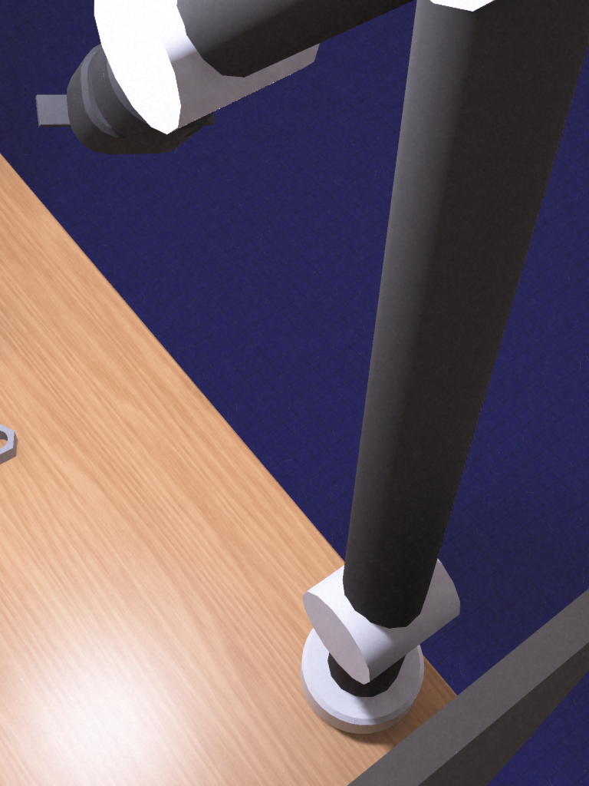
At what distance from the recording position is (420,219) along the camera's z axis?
0.419 metres

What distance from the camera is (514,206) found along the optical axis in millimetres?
404

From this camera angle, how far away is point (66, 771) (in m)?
0.872

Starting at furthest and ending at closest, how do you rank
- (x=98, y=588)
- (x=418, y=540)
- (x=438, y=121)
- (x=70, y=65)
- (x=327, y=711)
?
(x=70, y=65) > (x=98, y=588) > (x=327, y=711) > (x=418, y=540) > (x=438, y=121)

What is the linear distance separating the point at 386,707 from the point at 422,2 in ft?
2.131

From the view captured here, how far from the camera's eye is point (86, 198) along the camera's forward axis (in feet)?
7.962

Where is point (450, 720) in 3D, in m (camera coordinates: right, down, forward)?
(0.075, 0.157, 0.513)

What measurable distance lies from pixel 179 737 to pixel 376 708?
0.166 m

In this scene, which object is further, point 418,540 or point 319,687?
point 319,687

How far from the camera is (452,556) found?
1.997m

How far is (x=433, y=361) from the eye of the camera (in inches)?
19.03

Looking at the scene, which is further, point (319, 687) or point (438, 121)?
point (319, 687)

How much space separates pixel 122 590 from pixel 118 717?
0.112 metres

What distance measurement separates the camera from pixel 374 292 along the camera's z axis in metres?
2.320

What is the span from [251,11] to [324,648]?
592mm

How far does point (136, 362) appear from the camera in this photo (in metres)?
1.087

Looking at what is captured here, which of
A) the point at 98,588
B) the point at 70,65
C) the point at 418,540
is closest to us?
the point at 418,540

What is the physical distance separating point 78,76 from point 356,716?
538 millimetres

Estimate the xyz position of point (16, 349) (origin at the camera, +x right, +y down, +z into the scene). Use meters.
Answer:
(-0.283, -0.044, 1.089)

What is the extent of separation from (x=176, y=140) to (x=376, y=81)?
7.001ft

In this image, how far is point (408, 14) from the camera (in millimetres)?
2815

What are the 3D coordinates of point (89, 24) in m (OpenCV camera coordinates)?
(-0.526, -0.944, 2.740)

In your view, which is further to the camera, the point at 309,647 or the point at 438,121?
the point at 309,647
